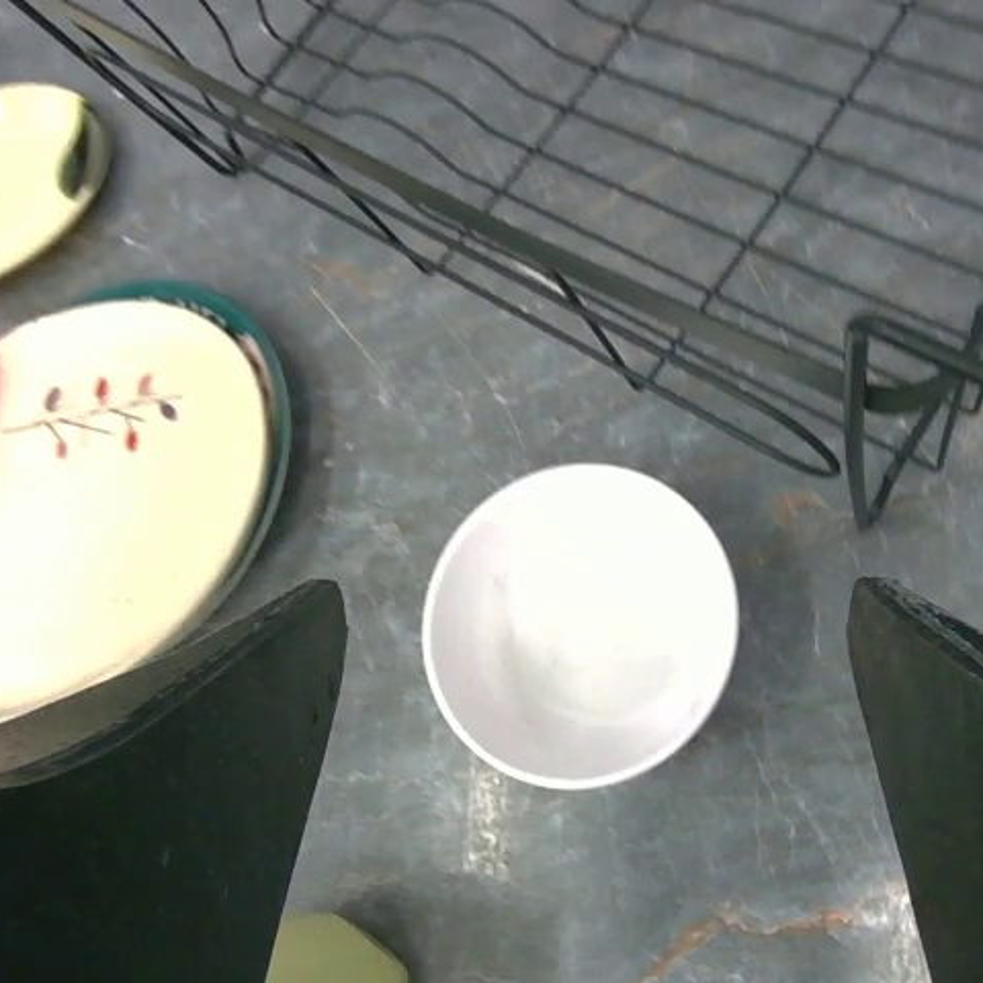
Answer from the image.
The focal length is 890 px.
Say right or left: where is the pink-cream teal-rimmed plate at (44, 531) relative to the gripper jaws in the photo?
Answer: Left.
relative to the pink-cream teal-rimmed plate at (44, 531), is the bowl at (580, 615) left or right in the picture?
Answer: Right.
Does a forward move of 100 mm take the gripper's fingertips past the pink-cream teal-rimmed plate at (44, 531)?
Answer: No.
